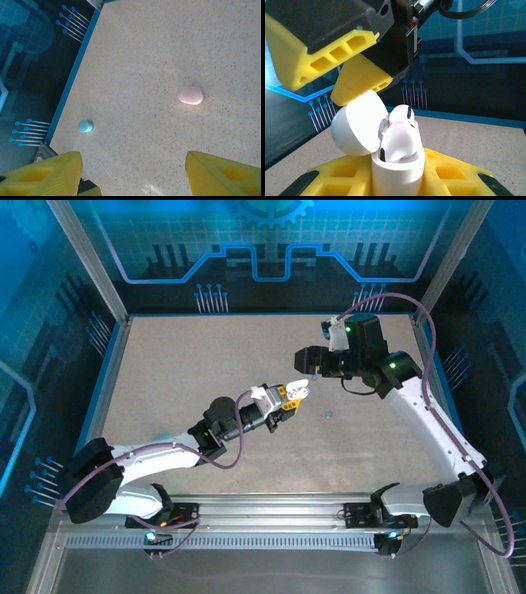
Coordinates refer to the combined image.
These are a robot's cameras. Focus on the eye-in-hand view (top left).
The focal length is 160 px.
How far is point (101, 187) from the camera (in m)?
0.475
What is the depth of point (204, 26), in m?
0.417
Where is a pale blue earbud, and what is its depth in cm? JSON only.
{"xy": [85, 126], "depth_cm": 55.4}
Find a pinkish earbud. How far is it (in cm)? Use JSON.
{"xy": [189, 94], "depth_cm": 36.5}
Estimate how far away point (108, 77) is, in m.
0.589
